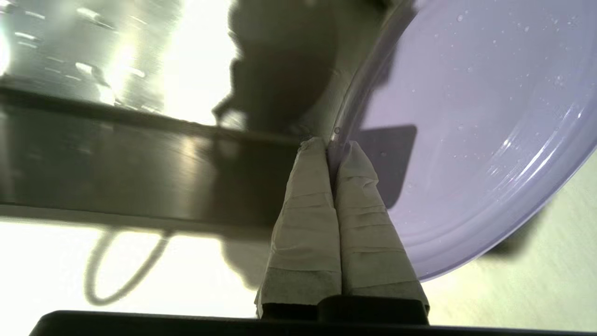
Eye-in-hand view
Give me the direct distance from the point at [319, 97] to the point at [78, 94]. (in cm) 27
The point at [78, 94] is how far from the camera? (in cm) 32
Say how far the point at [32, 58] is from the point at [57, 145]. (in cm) 9
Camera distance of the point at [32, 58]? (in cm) 30
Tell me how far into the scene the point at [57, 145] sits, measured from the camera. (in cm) 31
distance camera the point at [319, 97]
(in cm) 37
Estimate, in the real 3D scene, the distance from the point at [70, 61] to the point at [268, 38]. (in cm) 21
